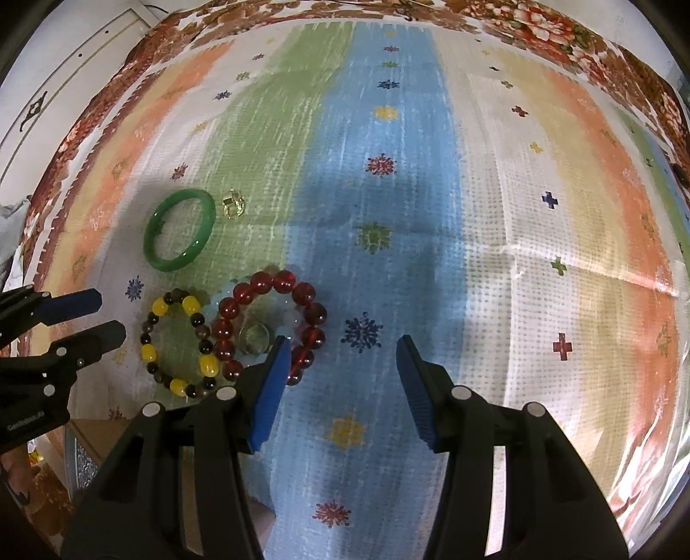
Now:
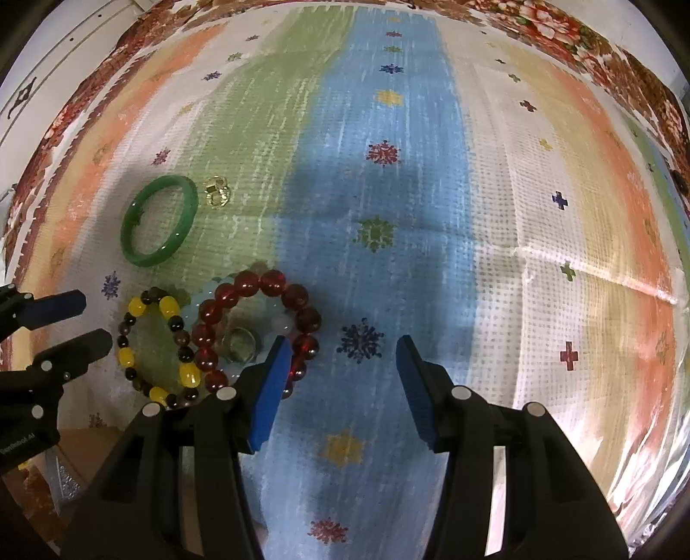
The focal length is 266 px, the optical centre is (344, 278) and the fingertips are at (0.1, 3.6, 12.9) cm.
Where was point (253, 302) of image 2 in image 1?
[267, 299]
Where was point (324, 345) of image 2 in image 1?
[330, 336]
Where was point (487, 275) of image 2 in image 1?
[476, 272]
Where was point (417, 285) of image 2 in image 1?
[411, 283]
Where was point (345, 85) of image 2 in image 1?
[345, 103]
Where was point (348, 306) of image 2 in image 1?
[350, 302]
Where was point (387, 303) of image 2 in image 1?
[384, 298]
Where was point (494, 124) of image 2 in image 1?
[485, 131]
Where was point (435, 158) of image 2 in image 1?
[428, 167]
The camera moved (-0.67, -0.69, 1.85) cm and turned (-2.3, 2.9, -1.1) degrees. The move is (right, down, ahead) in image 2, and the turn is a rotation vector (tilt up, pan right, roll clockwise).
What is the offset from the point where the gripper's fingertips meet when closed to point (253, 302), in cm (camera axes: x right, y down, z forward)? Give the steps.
In image 1: (267, 299)
Lens distortion: small
With the camera's turn undone = (267, 299) rotated by (2.3, -2.9, 1.1) degrees = (252, 287)
Disparity in y = 287 − 302 = -15 px
Pixels from centre = 287 − 278 = 9 px
Depth = (focal length × move down − pixels from centre × move ahead) ÷ disparity = (266 × (-0.69) − 9 × 1.85) ÷ (-15) = (-183.54 − 16.65) ÷ (-15) = -200.19 ÷ (-15) = 13.3 cm
Right of the camera ≈ -4.8 cm
Down from the camera ≈ 1.3 cm
From the fingertips = (right, down, depth) − fingertips = (-4.8, 1.3, 13.3) − (0.1, 3.6, 12.9) = (-4.9, -2.3, 0.4) cm
Between the fingers? no
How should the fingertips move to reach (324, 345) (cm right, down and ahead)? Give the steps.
In image 1: (330, 336)
Lens distortion: too large to triangulate
Estimated depth ≈ 13.2 cm
Right of the camera = (x − centre x) × depth ÷ focal length = (324 − 344) × 13.2 ÷ 266 = -1.0 cm
Down from the camera = (y − centre y) × depth ÷ focal length = (345 − 278) × 13.2 ÷ 266 = 3.3 cm
From the fingertips = (right, down, depth) − fingertips = (-1.0, 3.3, 13.2) − (0.1, 3.6, 12.9) = (-1.1, -0.3, 0.3) cm
Between the fingers? yes
